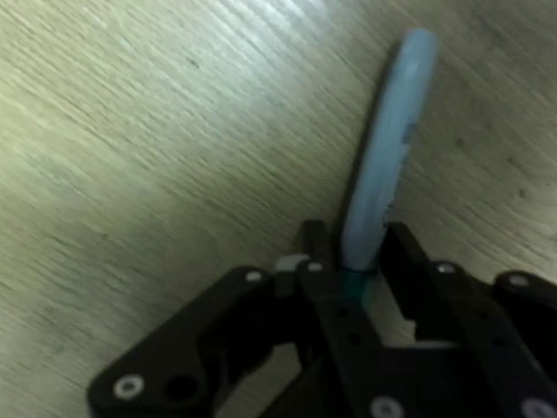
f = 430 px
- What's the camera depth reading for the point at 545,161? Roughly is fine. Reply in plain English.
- The point at 545,161 is at a depth of 178 mm.
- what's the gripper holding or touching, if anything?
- A marker with a pale grey body and a teal-green end, between its two fingers.
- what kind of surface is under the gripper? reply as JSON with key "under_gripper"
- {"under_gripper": "wood-grain surface"}
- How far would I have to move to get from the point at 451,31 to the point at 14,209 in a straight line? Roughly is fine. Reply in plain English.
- A straight line from the point at 451,31 to the point at 14,209 would be 179 mm long.
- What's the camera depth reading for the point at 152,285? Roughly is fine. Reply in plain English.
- Looking through the camera, the point at 152,285 is about 172 mm away.
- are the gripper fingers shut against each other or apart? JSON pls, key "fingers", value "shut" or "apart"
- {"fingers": "apart"}
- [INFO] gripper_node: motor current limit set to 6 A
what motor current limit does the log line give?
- 6 A
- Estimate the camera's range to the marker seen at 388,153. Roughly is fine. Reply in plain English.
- Seen from the camera, the marker seen at 388,153 lies at a depth of 153 mm.
